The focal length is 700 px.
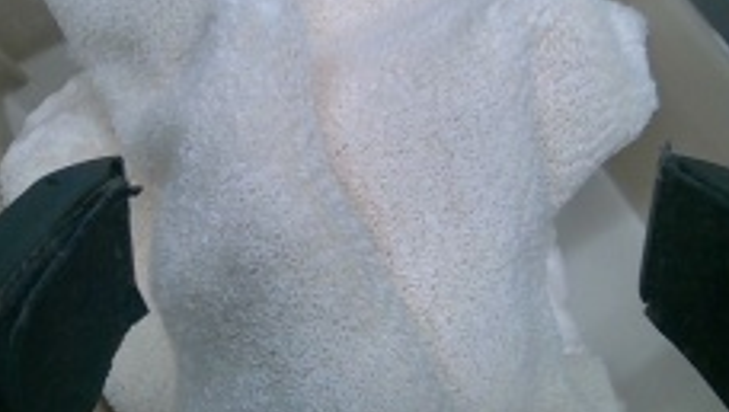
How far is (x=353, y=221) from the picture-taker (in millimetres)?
129

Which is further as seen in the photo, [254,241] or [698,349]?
[254,241]

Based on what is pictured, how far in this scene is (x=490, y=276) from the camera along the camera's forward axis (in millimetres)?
136

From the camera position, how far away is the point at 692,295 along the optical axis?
0.09 m

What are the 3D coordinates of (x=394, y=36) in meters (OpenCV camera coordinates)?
(0.007, -0.040, 0.163)

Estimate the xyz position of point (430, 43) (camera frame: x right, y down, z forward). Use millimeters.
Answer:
(14, -36, 152)

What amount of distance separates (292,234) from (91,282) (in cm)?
4.7

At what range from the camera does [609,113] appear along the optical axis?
157 millimetres

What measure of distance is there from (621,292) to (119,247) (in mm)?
181

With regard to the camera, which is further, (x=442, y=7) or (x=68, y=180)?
(x=442, y=7)

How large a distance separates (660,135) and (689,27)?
38 mm

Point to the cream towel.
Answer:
[343,170]

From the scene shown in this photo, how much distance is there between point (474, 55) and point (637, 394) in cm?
13.1

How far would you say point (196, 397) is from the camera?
132mm

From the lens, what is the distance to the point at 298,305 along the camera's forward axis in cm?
12.1

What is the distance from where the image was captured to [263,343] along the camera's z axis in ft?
0.40

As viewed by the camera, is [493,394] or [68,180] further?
[493,394]

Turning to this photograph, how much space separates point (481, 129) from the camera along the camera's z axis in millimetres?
140
